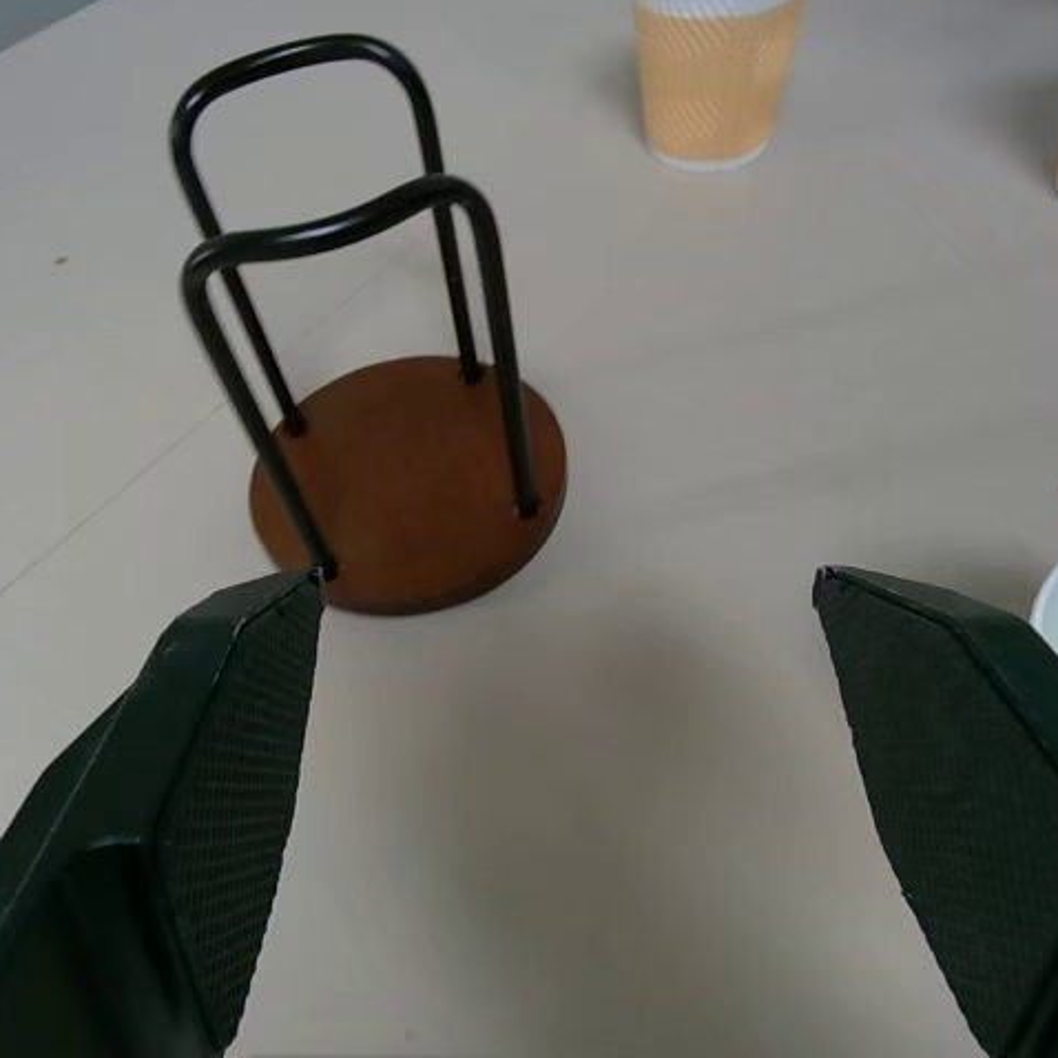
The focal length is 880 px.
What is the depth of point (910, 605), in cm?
8.3
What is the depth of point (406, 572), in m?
0.245
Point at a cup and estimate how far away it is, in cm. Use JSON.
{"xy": [713, 52], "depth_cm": 31.9}
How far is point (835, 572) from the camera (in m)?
0.103
